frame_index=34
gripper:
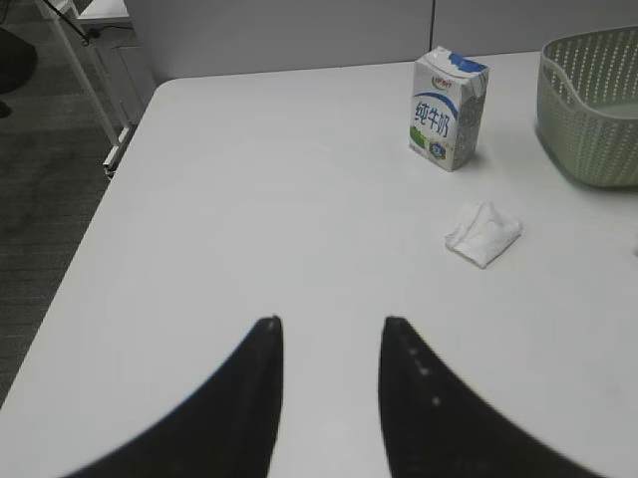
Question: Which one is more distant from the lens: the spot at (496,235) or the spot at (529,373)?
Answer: The spot at (496,235).

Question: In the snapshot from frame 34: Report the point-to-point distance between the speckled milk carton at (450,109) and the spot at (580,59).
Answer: 17.2 centimetres.

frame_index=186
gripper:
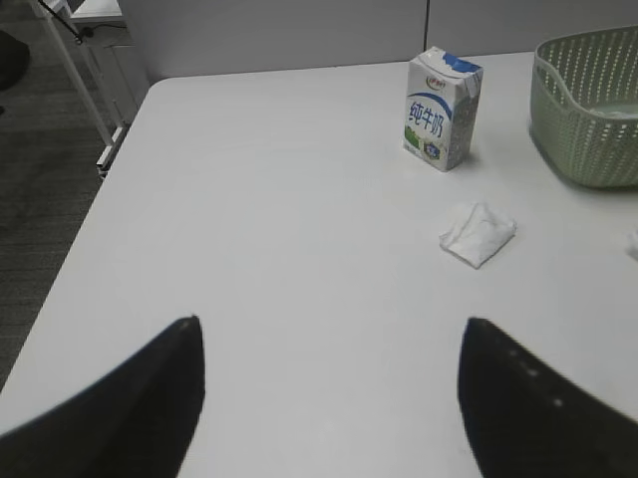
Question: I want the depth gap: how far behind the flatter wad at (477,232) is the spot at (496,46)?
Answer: 22.8 centimetres.

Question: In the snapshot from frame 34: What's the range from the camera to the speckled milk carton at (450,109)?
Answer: 44.7 centimetres.

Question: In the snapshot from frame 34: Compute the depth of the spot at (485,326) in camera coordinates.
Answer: 37.9 centimetres.

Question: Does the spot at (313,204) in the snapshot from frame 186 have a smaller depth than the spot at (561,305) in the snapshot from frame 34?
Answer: Nope.

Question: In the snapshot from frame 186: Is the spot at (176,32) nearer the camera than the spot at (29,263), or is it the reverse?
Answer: The spot at (176,32).

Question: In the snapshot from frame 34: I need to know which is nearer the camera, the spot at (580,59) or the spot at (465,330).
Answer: The spot at (465,330).

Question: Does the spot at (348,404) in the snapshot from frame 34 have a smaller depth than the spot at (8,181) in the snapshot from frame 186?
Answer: Yep.

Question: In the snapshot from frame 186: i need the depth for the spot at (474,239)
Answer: 42.6 centimetres.

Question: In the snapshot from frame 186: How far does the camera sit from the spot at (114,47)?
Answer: 104.1 centimetres.

